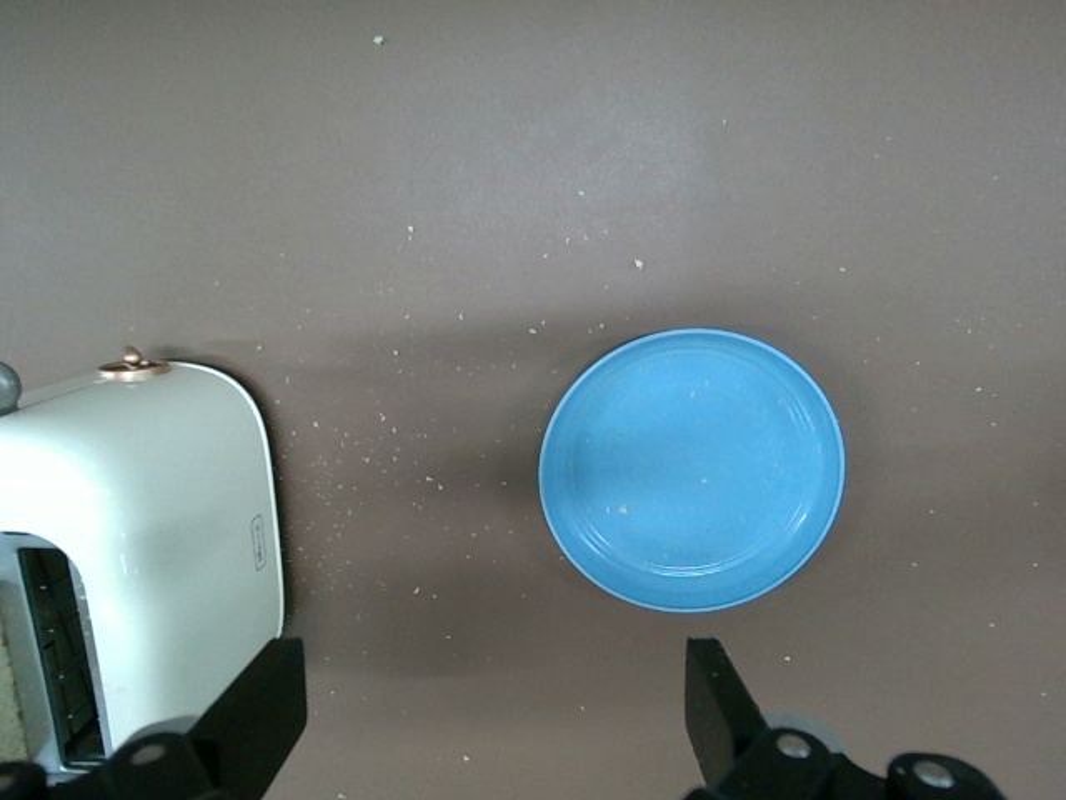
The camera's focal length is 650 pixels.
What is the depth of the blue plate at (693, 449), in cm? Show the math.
Actual size ≈ 19.9 cm
Edge pixels: (540, 470), (843, 470)
Size in pixels = 843 - 540 = 303 px
Depth = focal length · actual size / size in pixels = 650 · 19.9 / 303 = 42.7 cm
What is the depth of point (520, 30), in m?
0.39
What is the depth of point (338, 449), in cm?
45.8
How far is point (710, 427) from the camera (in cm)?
43.2
